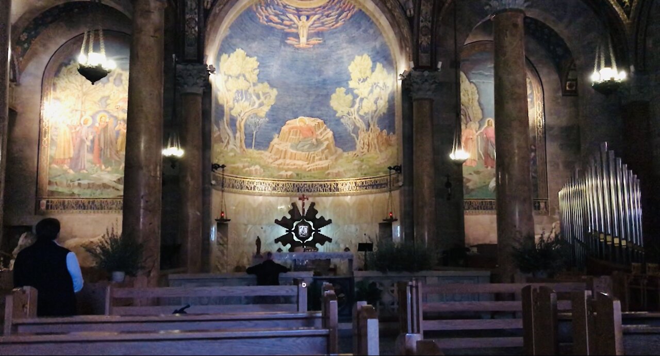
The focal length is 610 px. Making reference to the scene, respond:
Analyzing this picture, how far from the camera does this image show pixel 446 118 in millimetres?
18078

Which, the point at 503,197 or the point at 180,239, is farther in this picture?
the point at 180,239

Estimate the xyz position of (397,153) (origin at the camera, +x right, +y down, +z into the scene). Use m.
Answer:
(2.17, -0.78, 19.52)

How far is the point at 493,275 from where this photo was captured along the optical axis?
1177cm

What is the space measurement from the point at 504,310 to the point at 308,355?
16.8 ft

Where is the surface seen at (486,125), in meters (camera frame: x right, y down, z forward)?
(5.78, -1.94, 22.52)

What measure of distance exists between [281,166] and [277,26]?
496cm

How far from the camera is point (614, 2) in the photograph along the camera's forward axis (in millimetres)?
16438

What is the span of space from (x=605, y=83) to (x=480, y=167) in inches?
281

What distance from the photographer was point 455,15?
59.7ft

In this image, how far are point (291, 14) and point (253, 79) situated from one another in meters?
2.65

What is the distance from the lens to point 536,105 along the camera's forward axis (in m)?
22.5

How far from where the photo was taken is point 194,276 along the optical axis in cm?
1123

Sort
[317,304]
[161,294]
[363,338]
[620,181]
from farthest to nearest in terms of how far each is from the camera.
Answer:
[620,181]
[317,304]
[161,294]
[363,338]

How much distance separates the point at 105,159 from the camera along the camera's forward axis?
2003 centimetres

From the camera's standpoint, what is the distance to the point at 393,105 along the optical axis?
66.6 feet

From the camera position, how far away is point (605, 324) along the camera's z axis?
3.91m

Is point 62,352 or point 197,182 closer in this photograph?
point 62,352

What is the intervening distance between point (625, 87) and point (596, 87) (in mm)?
960

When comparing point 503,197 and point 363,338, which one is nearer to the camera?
point 363,338

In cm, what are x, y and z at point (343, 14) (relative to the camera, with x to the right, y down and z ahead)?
(48, -569, 2119)

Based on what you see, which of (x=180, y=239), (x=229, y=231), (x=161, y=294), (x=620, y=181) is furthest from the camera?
(x=229, y=231)

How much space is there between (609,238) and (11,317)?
1278 centimetres
